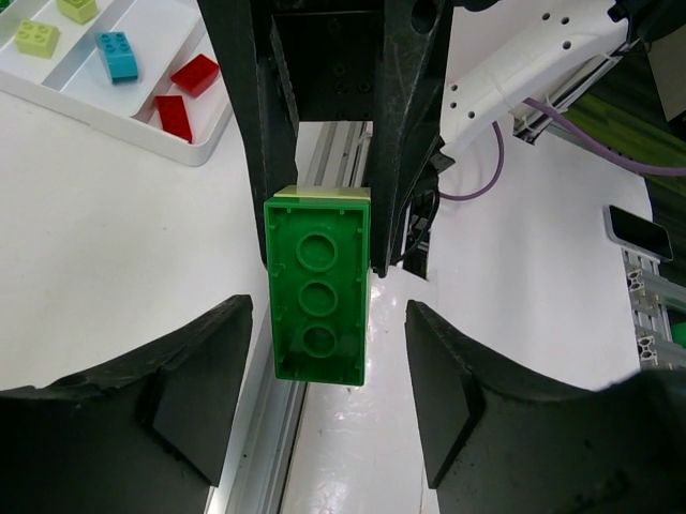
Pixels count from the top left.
What is the true 3D distance from the white tray at (106, 118) to the cyan brick at (116, 57)? Answer in a sentence.
Answer:
The distance separating the white tray and the cyan brick is roughly 9.0 centimetres.
What does the cyan brick measure across? Answer in a sentence.
Answer:
The span of the cyan brick from edge to edge is 3.6 centimetres.
How long is the cyan brick please? Answer in a sentence.
Answer:
Measured end to end, the cyan brick is approximately 6.0 centimetres.
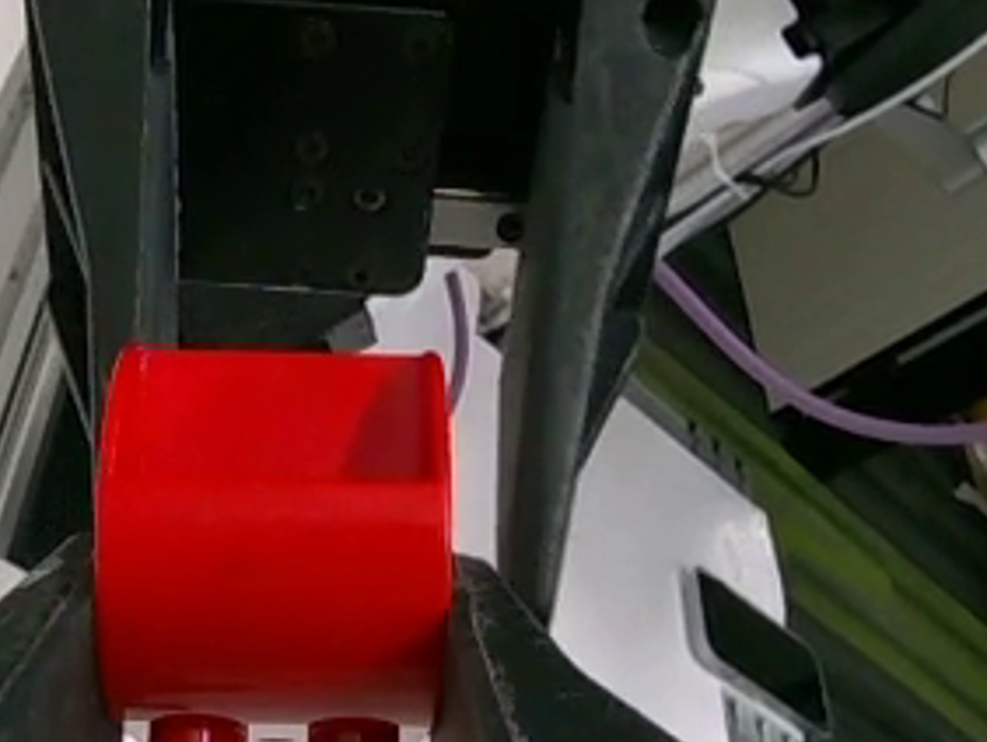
What does the brick measure across? Answer in a sentence.
Answer:
The span of the brick from edge to edge is 3.2 centimetres.
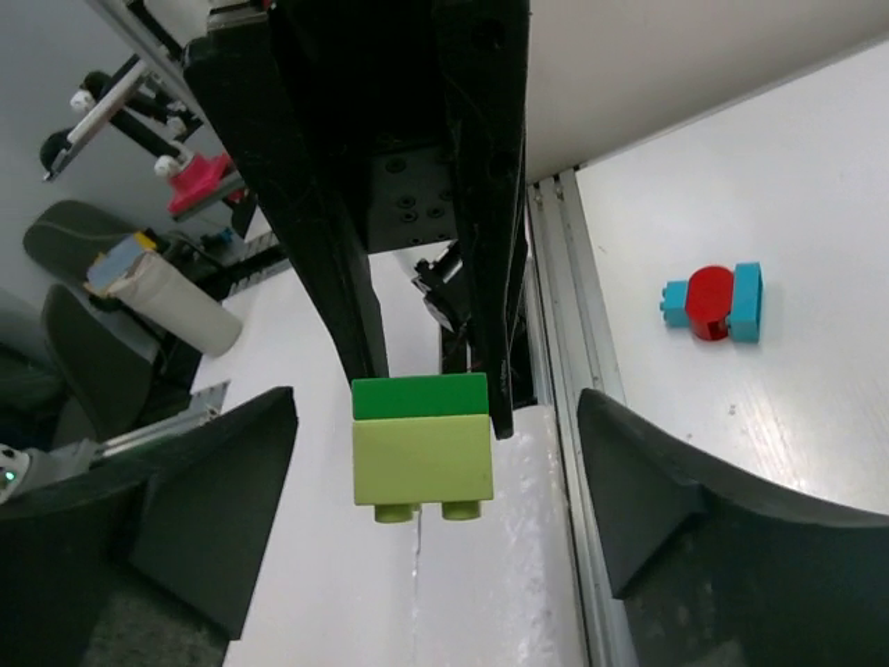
What does the yellow-green brick measure across? Answer in a sentence.
Answer:
The span of the yellow-green brick from edge to edge is 1.8 centimetres.
